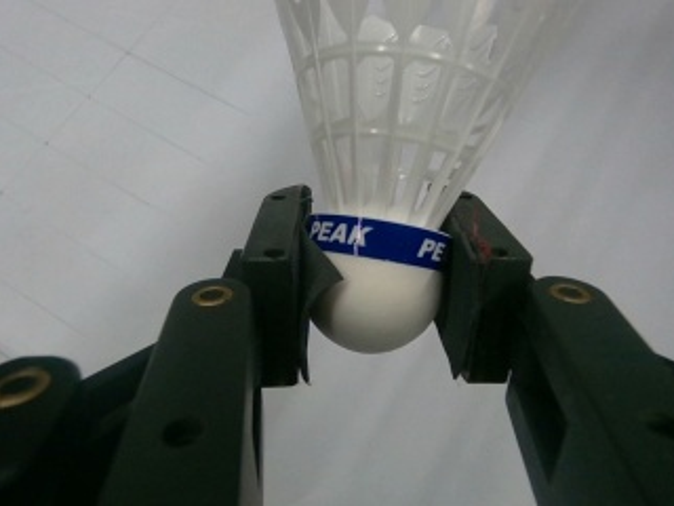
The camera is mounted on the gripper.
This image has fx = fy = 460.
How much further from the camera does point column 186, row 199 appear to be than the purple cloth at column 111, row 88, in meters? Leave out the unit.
not visible
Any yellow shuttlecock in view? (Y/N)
N
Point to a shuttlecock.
column 392, row 178
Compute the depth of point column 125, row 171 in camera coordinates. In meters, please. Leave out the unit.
0.204
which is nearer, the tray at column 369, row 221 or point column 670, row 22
no tray in this image
